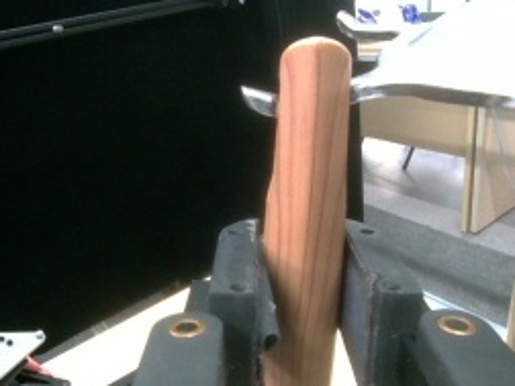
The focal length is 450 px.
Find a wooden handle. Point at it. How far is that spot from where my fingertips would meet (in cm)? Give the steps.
Where the fingertips would meet: at (292, 252), depth ≈ 11.2 cm
Wooden handle: at (307, 199), depth ≈ 8.4 cm
Ahead = object depth - fingertip depth = 8.4 - 11.2 = -2.8 cm
Right of the fingertips ≈ 0.1 cm
Down from the fingertips ≈ -1.2 cm
Total distance = √(ahead² + right² + down²) = √((-2.8)² + 0.1² + (-1.2)²) = 3.0 cm
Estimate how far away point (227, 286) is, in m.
0.079
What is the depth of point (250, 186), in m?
1.638
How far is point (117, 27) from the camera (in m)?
1.217
